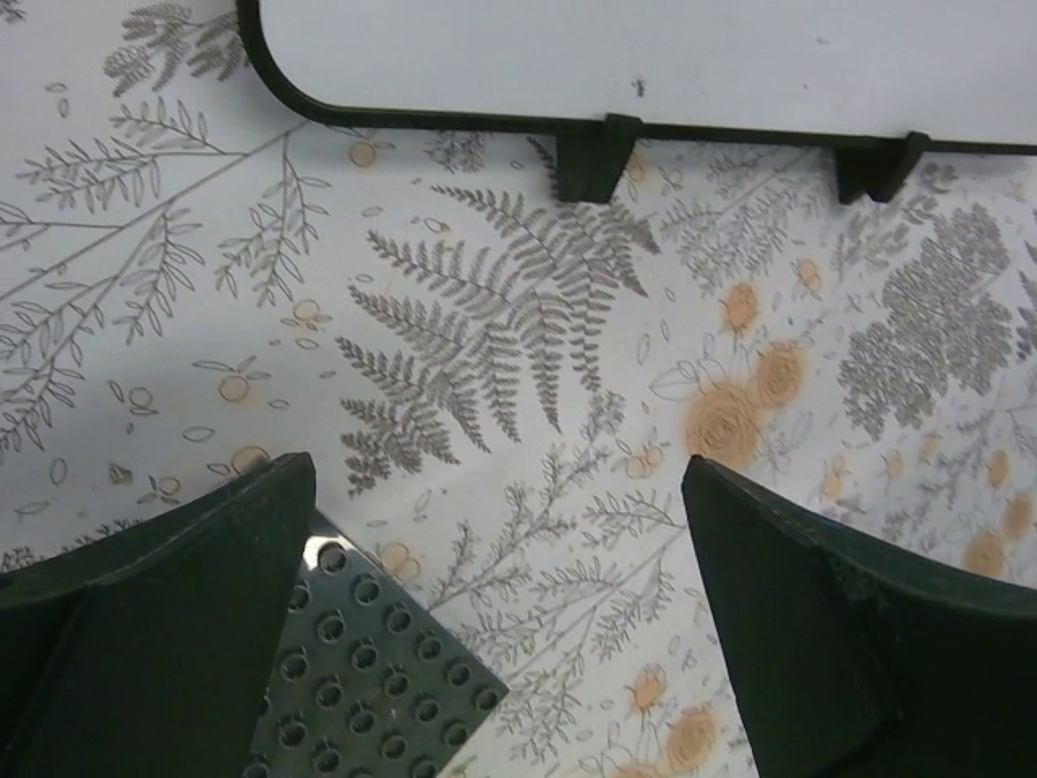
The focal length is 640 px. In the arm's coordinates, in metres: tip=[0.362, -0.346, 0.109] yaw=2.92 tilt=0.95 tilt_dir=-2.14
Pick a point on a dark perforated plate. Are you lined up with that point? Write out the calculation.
Dark perforated plate: pixel (376, 692)
Where the gripper would land, going straight down: (400, 443)
Offset right in the picture ≈ -0.009 m
Offset up in the picture ≈ -0.086 m
Picture right, in the arm's axes = (cos(yaw), sin(yaw)) = (cos(2.92), sin(2.92)) = (-0.976, 0.220)
Picture up, in the arm's axes = (-sin(yaw), cos(yaw)) = (-0.220, -0.976)
Move = offset right × picture right + offset up × picture up = -0.009 × (-0.976, 0.220) + (-0.086) × (-0.220, -0.976) = (0.028, 0.082) m
New position = tip + move = (0.362, -0.346) + (0.028, 0.082) = (0.390, -0.264) m
Distance to move = √(0.028² + 0.082²) = 0.087 m
Lined up (within 0.02 m)? 0.087 ≥ 0.02, so no
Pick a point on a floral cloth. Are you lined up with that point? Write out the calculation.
Floral cloth: pixel (243, 282)
Where the gripper would land, going straight down: (400, 443)
Offset right in the picture ≈ -0.052 m
Offset up in the picture ≈ 0.052 m
Picture right, in the arm's axes = (cos(yaw), sin(yaw)) = (cos(2.92), sin(2.92)) = (-0.976, 0.220)
Picture up, in the arm's axes = (-sin(yaw), cos(yaw)) = (-0.220, -0.976)
Move = offset right × picture right + offset up × picture up = -0.052 × (-0.976, 0.220) + 0.052 × (-0.220, -0.976) = (0.039, -0.062) m
New position = tip + move = (0.362, -0.346) + (0.039, -0.062) = (0.401, -0.408) m
Distance to move = √(0.039² + (-0.062)²) = 0.073 m
Lined up (within 0.02 m)? 0.073 ≥ 0.02, so no
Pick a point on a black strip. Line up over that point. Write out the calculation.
Black strip: pixel (321, 112)
Where the gripper would land, going straight down: (400, 443)
Offset right in the picture ≈ -0.034 m
Offset up in the picture ≈ 0.096 m
Picture right, in the arm's axes = (cos(yaw), sin(yaw)) = (cos(2.92), sin(2.92)) = (-0.976, 0.220)
Picture up, in the arm's axes = (-sin(yaw), cos(yaw)) = (-0.220, -0.976)
Move = offset right × picture right + offset up × picture up = -0.034 × (-0.976, 0.220) + 0.096 × (-0.220, -0.976) = (0.012, -0.101) m
New position = tip + move = (0.362, -0.346) + (0.012, -0.101) = (0.374, -0.447) m
Distance to move = √(0.012² + (-0.101)²) = 0.102 m
Lined up already (within 0.02 m)? 0.102 ≥ 0.02, so no
